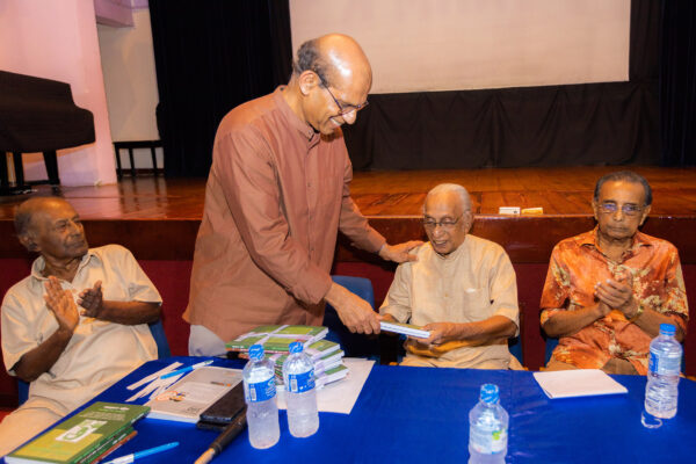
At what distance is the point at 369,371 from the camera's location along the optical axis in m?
1.59

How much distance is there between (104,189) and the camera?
584 cm

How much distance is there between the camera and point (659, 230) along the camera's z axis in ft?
8.88

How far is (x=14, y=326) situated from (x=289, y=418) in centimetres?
148

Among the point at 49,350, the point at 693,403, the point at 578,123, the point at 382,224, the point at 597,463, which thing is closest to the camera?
the point at 597,463

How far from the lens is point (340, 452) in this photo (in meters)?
1.18

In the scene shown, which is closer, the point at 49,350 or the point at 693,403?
the point at 693,403

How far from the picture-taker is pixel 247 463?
1.17 metres

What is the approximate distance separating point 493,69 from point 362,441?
695cm

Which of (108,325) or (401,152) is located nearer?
(108,325)

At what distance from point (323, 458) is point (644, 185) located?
1718 millimetres

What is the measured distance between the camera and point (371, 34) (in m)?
7.47

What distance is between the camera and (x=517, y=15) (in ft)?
22.8

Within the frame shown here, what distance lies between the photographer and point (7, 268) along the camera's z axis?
3.46 m

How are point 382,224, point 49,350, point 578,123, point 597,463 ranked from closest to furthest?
point 597,463 → point 49,350 → point 382,224 → point 578,123

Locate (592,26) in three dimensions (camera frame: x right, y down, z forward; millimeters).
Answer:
(3290, -2775, 6773)

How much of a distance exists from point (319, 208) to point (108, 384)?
1.23 metres

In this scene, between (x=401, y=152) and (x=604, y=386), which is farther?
(x=401, y=152)

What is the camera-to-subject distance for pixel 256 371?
1.24m

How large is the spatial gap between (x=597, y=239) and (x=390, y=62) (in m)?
5.94

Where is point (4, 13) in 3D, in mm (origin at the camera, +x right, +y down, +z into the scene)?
(-3950, -2511, 5773)

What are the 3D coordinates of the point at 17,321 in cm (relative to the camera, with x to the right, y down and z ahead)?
(-138, 38, 211)

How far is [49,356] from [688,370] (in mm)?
3245
